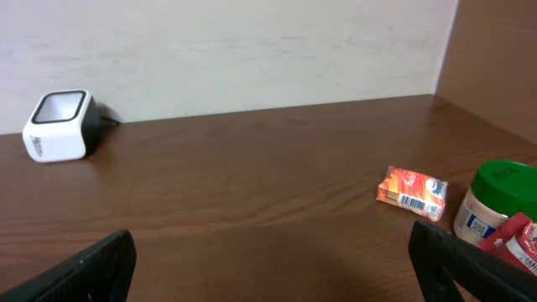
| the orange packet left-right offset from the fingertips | Right by 7.1in. |
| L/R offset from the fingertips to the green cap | Right by 8.8in. |
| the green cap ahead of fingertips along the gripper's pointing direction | 5.8in. |
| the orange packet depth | 13.1in. |
